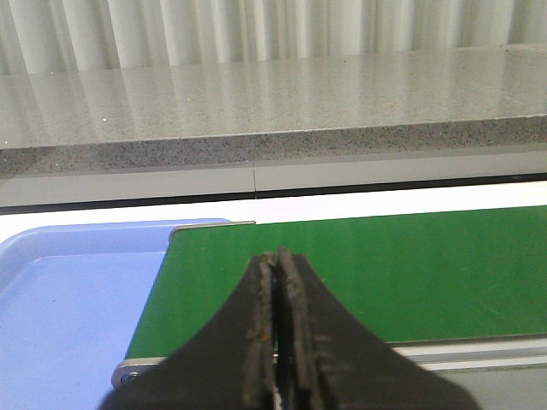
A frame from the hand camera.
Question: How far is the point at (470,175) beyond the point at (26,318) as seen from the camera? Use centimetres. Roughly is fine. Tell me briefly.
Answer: 19 cm behind.

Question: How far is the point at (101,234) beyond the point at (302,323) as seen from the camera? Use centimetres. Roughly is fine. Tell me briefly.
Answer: 39 cm behind.

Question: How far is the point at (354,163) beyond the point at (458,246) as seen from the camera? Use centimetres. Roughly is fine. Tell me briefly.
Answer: 23 cm behind.

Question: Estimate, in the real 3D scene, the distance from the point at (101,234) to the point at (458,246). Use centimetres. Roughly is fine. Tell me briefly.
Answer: Approximately 36 cm.

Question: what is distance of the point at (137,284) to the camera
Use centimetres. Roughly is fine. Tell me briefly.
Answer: Depth: 42 cm.

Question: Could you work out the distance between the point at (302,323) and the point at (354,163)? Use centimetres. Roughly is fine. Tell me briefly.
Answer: Looks like 50 cm.

